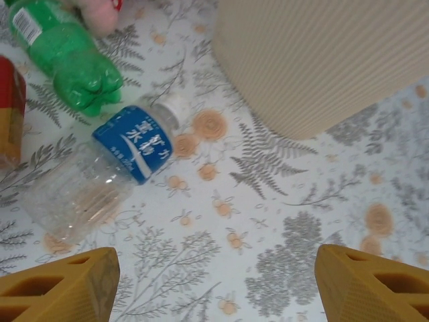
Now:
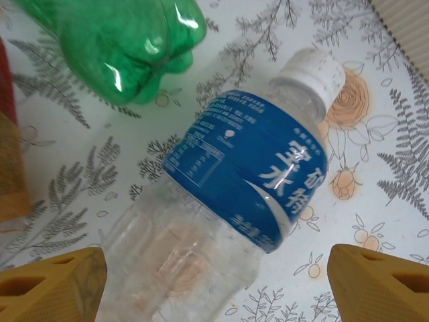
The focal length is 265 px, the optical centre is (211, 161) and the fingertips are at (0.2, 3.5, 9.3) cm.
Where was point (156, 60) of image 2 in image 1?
[94, 90]
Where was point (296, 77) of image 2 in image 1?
[164, 103]
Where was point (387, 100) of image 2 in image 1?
[237, 128]
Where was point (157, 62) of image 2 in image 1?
[96, 92]
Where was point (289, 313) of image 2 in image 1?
[166, 245]
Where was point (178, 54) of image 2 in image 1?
[109, 92]
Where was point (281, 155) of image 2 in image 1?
[138, 125]
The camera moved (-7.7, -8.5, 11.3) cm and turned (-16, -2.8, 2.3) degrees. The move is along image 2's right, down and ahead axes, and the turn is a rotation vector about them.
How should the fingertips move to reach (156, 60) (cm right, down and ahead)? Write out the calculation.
Same point in image 1: (94, 90)
Lens distortion: small
Corrected for the turn = (94, 90) rotated by (16, 2.8, -2.3) degrees = (92, 10)
Parallax in x = 92 - 156 = -64 px
Pixels from centre = 92 - 211 = -119 px
Depth = (focal length × move right - pixels from centre × move ahead) / parallax = (265 × (-7.7) - (-119) × 11.3) / (-64) = (-2040.5 - (-1344.7)) / (-64) = -695.8 / (-64) = 10.9 cm
Right of the camera = (x - centre x) × depth / focal length = (156 - 211) × 10.9 / 265 = -2.3 cm
Down from the camera = (y - centre y) × depth / focal length = (60 - 161) × 10.9 / 265 = -4.2 cm
From the fingertips = (right, down, depth) - fingertips = (-2.3, -4.2, 10.9) - (0.2, 3.5, 9.3) = (-2.5, -7.7, 1.6) cm
Between the fingers? no
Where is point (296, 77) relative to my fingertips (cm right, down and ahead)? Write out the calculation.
Same point in image 1: (164, 103)
Lens distortion: small
Corrected for the turn = (164, 103) rotated by (16, 2.8, -2.3) degrees = (169, 21)
Parallax in x = 169 - 296 = -127 px
Pixels from centre = 169 - 211 = -42 px
Depth = (focal length × move right - pixels from centre × move ahead) / parallax = (265 × (-7.7) - (-42) × 11.3) / (-127) = (-2040.5 - (-474.6)) / (-127) = -1565.9 / (-127) = 12.3 cm
Right of the camera = (x - centre x) × depth / focal length = (296 - 211) × 12.3 / 265 = 3.9 cm
Down from the camera = (y - centre y) × depth / focal length = (77 - 161) × 12.3 / 265 = -3.9 cm
From the fingertips = (right, down, depth) - fingertips = (3.9, -3.9, 12.3) - (0.2, 3.5, 9.3) = (3.7, -7.4, 3.0) cm
Between the fingers? no
